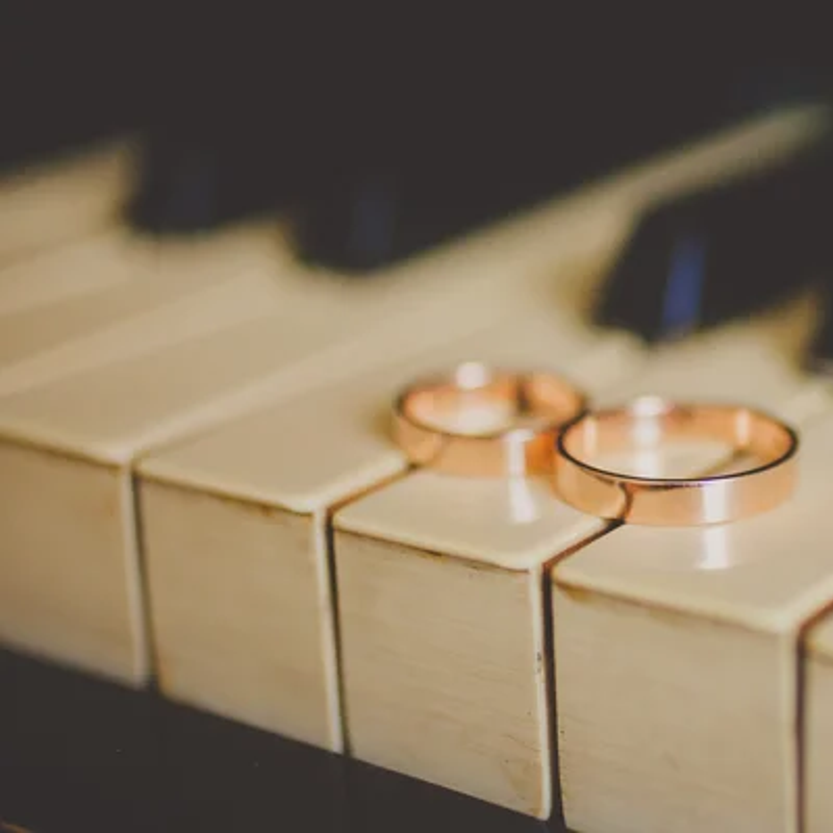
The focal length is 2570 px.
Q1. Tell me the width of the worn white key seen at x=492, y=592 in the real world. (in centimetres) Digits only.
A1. 2.2

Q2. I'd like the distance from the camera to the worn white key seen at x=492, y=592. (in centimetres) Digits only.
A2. 20.5

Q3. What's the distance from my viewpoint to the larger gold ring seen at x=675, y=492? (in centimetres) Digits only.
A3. 20.8

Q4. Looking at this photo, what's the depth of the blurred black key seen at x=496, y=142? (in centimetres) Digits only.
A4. 31.3

